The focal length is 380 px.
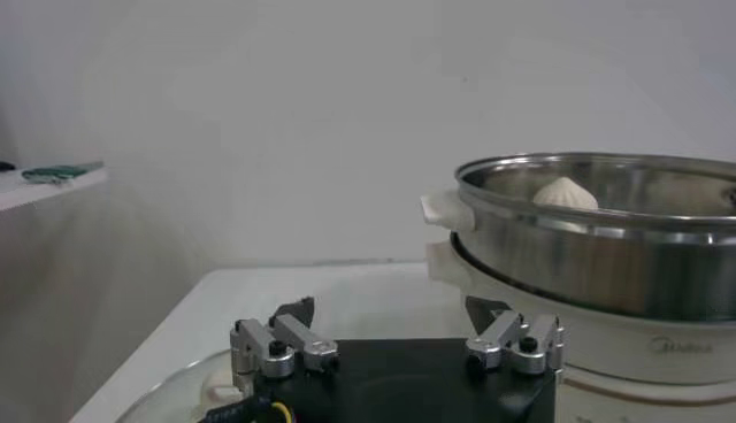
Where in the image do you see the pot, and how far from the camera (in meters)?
(598,247), 0.261 meters

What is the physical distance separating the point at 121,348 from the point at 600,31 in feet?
3.664

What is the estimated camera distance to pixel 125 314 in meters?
0.797

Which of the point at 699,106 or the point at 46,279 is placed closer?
the point at 699,106

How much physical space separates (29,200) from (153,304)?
39.1 cm

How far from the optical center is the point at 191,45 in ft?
2.079

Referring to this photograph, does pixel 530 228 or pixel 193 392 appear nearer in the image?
pixel 530 228

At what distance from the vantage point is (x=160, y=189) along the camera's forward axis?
28.03 inches

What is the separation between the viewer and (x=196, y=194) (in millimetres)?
714

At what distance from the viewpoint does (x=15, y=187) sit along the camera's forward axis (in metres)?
0.460

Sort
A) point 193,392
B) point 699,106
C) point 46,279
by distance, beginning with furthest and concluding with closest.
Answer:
point 46,279, point 699,106, point 193,392

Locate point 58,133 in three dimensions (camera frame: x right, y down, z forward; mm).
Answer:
(-565, -153, 685)

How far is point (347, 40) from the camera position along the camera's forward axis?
24.63 inches

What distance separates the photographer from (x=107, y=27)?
62.8cm

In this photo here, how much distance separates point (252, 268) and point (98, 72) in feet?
1.427

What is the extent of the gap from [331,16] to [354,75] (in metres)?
0.097

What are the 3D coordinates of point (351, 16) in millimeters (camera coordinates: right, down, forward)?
(-27, -327, 615)

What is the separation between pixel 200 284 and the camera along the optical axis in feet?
2.289
